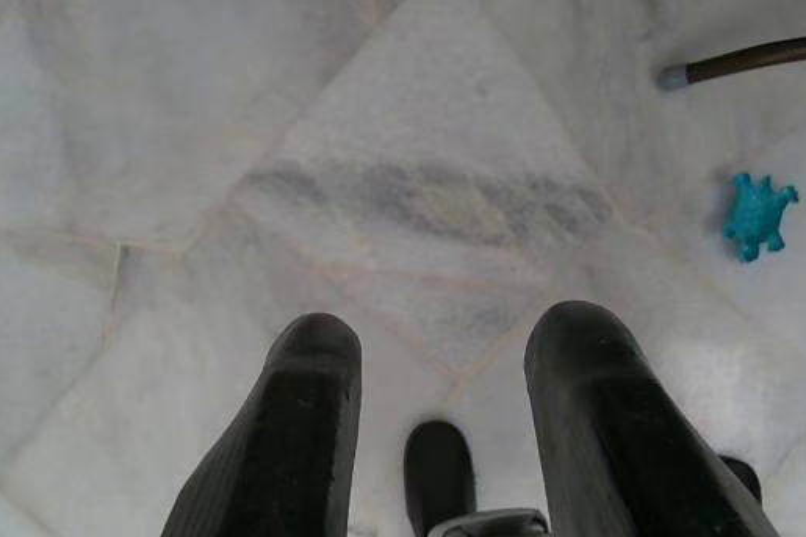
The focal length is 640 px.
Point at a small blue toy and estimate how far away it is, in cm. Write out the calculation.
Location: (759, 215)
Endpoints: (750, 262), (768, 178)
Apparent size = √((768 − 750)² + (262 − 178)²) = 86 px
True size ≈ 9.1 cm
Distance = focal length × true size / apparent size = 640 × 9.1 / 86 = 67.7 cm
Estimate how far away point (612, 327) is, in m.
0.10
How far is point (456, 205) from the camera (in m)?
0.67
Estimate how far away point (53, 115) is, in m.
0.68
